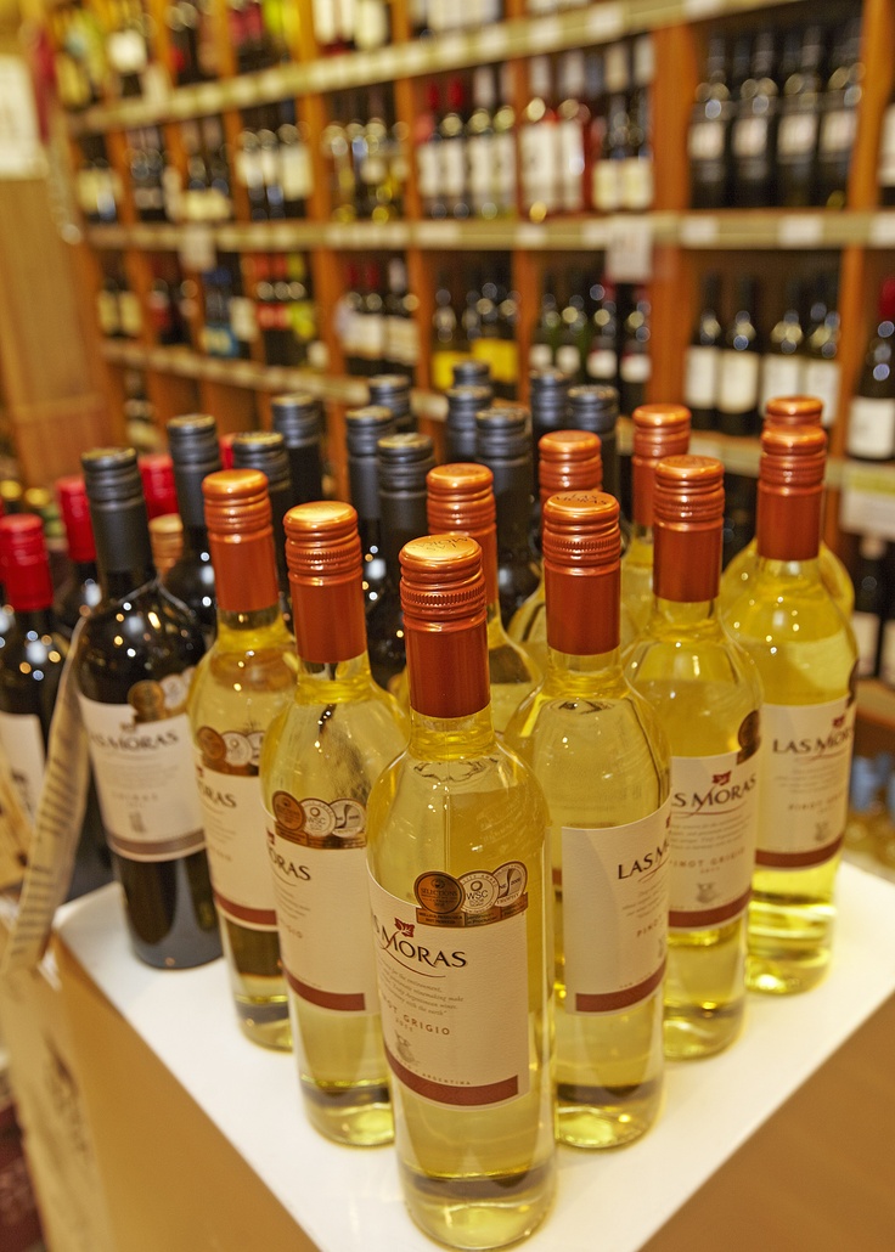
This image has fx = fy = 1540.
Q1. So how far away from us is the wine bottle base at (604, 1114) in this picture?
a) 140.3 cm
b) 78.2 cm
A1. b

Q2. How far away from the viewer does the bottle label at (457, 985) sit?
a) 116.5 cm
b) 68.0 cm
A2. b

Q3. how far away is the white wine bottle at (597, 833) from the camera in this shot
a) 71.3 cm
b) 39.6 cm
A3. a

